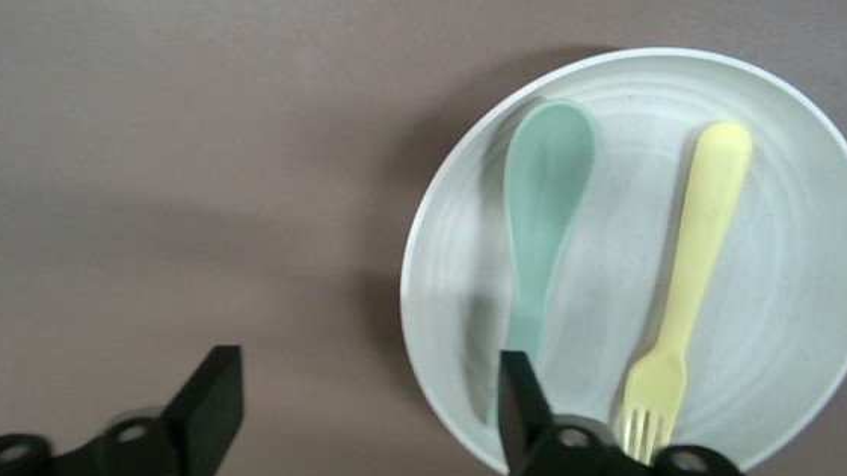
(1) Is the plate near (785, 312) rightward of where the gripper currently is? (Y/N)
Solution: Y
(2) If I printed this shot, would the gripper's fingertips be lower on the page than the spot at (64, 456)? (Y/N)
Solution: N
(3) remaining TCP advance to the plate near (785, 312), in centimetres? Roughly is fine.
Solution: 11cm
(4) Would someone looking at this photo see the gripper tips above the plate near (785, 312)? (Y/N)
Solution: N
